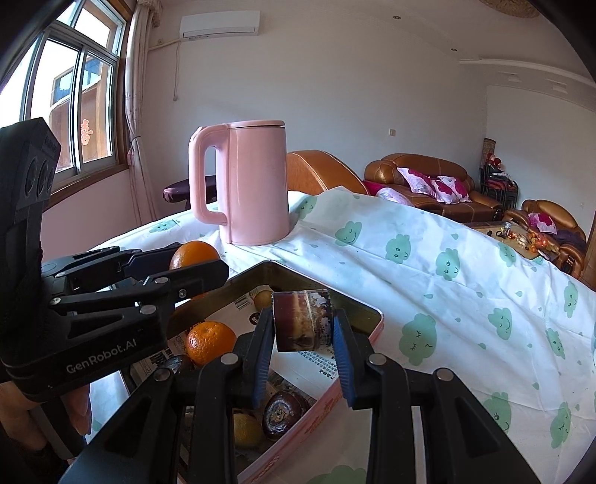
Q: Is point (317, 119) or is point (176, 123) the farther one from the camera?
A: point (317, 119)
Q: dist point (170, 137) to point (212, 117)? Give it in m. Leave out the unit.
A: 0.5
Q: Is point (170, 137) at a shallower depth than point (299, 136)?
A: Yes
